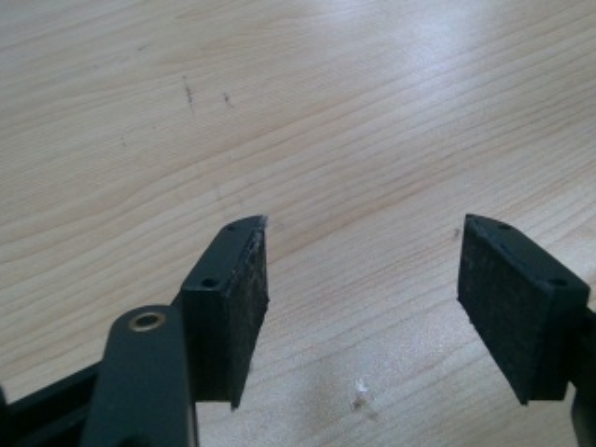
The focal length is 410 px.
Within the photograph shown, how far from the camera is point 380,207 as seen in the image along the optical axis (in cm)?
17.8

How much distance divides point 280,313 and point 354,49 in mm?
175

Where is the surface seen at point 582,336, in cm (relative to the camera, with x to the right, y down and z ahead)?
(5.0, 2.0, 6.7)

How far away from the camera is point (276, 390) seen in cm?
14.2

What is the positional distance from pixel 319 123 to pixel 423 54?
80 millimetres

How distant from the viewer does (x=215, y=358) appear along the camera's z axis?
7.6 centimetres

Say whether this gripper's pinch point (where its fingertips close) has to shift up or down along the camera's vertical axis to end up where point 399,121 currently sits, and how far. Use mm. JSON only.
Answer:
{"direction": "up", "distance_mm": 60}

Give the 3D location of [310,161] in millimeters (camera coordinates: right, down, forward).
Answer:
(6, -31, 202)

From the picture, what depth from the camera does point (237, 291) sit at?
0.080 meters

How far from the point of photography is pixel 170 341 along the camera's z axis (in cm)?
6.5

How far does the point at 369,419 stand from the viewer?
13.1cm

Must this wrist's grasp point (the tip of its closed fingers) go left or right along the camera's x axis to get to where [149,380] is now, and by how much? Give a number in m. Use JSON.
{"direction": "left", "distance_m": 0.037}

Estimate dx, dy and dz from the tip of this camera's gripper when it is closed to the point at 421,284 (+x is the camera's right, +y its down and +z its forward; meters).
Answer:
(0.031, 0.016, 0.042)

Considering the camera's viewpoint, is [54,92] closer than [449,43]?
No

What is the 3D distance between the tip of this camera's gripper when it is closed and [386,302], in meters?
0.049

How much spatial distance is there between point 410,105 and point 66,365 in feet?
0.650

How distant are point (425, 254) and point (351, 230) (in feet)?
0.108

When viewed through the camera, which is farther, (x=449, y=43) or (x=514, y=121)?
(x=449, y=43)

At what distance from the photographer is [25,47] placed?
327 millimetres

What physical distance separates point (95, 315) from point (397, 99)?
7.06 inches

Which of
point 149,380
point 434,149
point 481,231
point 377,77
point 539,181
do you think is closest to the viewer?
point 149,380

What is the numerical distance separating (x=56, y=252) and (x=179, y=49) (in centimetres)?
16.3

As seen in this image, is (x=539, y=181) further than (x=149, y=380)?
Yes

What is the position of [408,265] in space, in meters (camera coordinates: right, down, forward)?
(0.045, 0.017, 0.160)

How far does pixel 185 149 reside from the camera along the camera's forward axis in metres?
0.223

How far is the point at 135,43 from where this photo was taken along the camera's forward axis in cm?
30.0

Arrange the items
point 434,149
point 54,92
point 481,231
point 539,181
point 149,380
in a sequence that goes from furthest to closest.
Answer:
point 54,92 → point 434,149 → point 539,181 → point 481,231 → point 149,380
